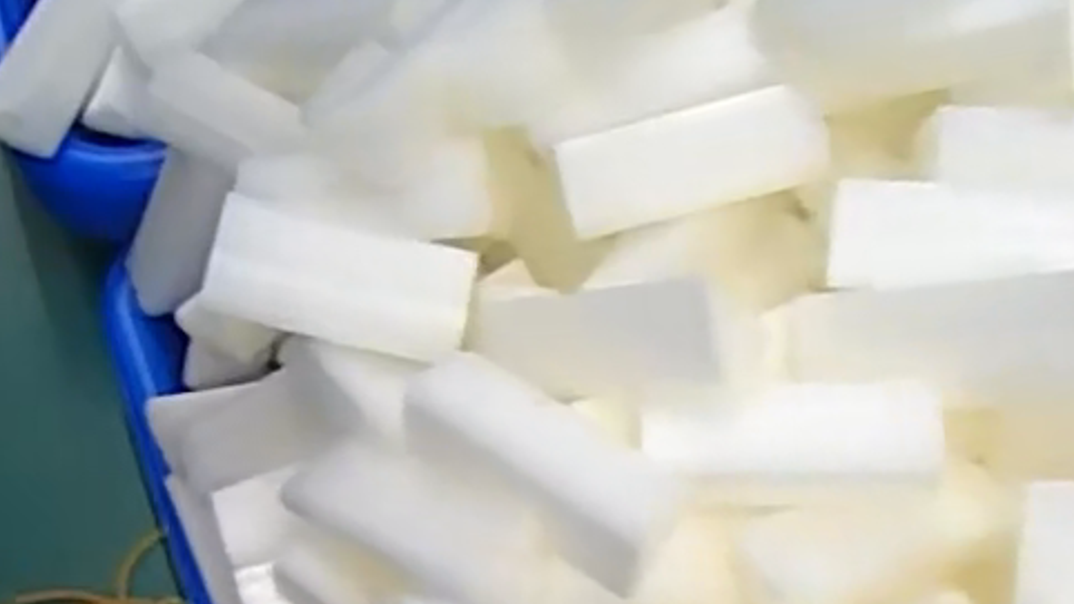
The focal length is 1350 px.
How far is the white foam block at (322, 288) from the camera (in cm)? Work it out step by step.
Edge pixels: (210, 248), (468, 313)
True span: about 4.6 cm
Span in the image = sqrt((468 - 210)^2 + (313 - 248)^2) = 266 px
Distance = focal length * true span / span in the image = 1350 * 4.6 / 266 = 23.3 cm
